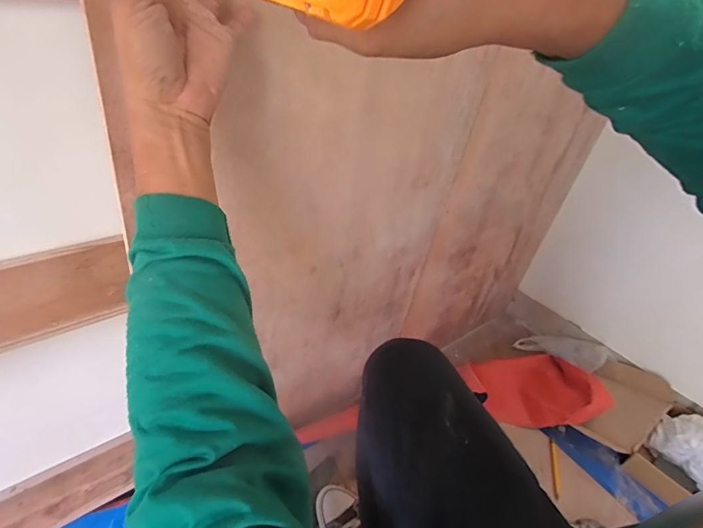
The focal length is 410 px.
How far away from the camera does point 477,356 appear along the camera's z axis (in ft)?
4.332

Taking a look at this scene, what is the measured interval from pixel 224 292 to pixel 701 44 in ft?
1.034

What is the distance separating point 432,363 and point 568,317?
3.160ft

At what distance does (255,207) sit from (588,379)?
3.519 feet

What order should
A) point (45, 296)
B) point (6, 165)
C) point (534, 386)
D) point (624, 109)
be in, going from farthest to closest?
point (534, 386) → point (45, 296) → point (6, 165) → point (624, 109)

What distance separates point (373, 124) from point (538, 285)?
1000mm

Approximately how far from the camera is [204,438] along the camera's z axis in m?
0.249

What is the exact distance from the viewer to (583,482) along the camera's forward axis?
1007 mm

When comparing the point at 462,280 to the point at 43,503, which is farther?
the point at 462,280

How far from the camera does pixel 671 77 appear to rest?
0.797 ft

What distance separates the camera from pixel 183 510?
0.214 m

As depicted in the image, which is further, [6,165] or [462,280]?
[462,280]

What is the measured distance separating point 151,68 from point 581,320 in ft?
4.533

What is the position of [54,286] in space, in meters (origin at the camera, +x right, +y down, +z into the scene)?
(-0.366, 0.028, 0.461)

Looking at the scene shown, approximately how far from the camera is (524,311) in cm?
146.7

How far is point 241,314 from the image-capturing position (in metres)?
0.314

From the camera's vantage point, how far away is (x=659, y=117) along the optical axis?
10.53 inches

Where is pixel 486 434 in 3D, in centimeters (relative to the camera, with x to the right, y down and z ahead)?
(17.1, 22.1, 55.0)

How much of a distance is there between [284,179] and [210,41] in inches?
8.75

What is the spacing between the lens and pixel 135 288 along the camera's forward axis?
0.915 feet

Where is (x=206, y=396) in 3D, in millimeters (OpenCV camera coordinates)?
(-98, 88, 261)

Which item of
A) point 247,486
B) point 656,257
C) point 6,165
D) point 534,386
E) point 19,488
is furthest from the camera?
point 534,386

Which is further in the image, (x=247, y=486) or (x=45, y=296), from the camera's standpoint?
(x=45, y=296)
